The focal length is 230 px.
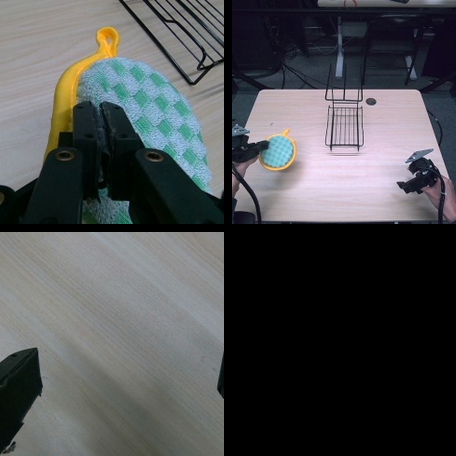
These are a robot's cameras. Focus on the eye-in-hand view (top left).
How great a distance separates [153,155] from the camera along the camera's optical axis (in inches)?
3.05

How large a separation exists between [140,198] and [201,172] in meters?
0.077

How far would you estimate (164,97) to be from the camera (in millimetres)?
157

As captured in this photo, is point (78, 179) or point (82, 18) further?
point (82, 18)

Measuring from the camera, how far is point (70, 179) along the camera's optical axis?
0.202ft

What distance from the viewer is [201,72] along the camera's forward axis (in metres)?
0.337

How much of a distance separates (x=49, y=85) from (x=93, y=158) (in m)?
0.198

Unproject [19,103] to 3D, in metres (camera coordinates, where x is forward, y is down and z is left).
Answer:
(0.237, -0.009, 0.102)

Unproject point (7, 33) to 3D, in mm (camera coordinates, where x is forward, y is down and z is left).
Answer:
(284, -105, 139)

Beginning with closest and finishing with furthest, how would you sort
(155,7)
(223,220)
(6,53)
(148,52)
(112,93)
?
(223,220) < (112,93) < (6,53) < (148,52) < (155,7)

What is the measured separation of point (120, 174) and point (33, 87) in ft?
0.657

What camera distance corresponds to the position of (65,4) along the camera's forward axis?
13.45 inches

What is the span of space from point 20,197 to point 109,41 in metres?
0.149

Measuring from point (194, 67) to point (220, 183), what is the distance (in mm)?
161

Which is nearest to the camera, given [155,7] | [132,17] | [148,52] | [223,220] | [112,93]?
[223,220]

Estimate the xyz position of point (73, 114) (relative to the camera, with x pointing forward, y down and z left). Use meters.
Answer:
(0.097, 0.001, 0.017)

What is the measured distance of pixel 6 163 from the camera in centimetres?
20.3

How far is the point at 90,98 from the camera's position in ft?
0.429

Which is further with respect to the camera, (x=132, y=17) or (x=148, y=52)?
(x=132, y=17)

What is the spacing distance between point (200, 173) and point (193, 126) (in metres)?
0.031

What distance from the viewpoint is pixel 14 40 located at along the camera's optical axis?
28.1 cm

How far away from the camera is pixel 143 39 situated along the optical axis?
1.125 ft
